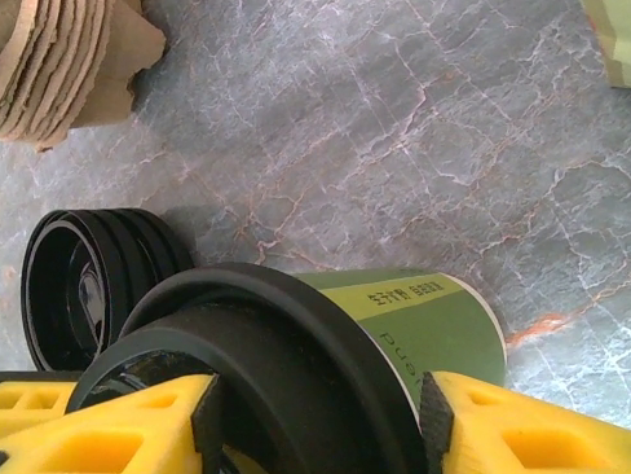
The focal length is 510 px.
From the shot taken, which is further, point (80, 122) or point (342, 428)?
point (80, 122)

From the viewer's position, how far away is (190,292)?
114 mm

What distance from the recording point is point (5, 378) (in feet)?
0.529

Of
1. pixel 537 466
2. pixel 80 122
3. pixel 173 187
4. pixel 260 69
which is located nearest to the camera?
pixel 537 466

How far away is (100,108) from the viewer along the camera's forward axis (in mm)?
263

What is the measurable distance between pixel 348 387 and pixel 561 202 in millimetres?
113

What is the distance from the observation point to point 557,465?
7.3 cm

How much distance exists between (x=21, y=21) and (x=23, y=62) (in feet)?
0.057

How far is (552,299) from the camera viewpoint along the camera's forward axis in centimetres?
17.2

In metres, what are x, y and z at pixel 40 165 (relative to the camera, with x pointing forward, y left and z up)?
(0.366, 0.200, 0.052)

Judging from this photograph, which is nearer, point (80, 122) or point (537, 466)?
point (537, 466)

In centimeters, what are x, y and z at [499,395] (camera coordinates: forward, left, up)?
(8.0, -2.9, -2.5)

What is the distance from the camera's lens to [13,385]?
0.157 meters

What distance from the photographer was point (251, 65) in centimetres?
24.2

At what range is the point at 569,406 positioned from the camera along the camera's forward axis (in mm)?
172

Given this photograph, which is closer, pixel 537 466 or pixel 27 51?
pixel 537 466

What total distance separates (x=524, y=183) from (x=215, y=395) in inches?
5.18

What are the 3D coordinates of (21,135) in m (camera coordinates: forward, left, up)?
(0.240, 0.141, 0.049)

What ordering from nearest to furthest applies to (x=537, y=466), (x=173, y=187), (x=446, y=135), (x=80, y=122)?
(x=537, y=466)
(x=446, y=135)
(x=80, y=122)
(x=173, y=187)

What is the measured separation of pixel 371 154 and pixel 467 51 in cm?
5.4

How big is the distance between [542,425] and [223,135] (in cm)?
21.6

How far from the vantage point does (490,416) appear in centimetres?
7.4

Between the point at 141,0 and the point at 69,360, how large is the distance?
20.4 cm
